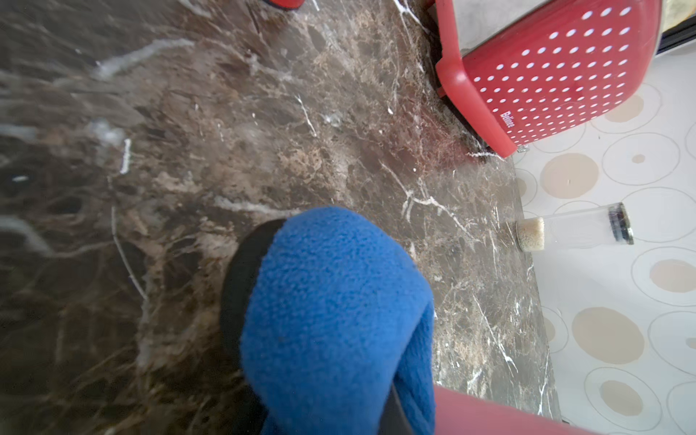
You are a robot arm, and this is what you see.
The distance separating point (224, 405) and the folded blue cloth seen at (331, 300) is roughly 2.8 in.
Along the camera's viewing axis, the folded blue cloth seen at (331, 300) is 2.2 in out.
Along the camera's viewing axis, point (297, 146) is 5.6 in out.
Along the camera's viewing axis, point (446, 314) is 9.2 in out.
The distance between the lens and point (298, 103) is 5.9 in.
